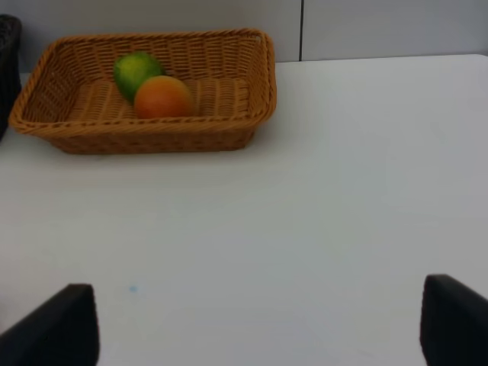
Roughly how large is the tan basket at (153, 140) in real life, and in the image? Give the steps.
True size: about 29.4 cm
Edge pixels: (18, 98), (276, 87)
Size in the image = sqrt((276 - 18)^2 + (98 - 87)^2) = 258 px
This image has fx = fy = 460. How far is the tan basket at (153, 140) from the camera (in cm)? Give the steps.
Depth = focal length * true size / size in the image = 460 * 29.4 / 258 = 52.4 cm
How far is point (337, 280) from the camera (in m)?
0.426
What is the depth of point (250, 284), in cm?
42.8
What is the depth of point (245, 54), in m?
0.630
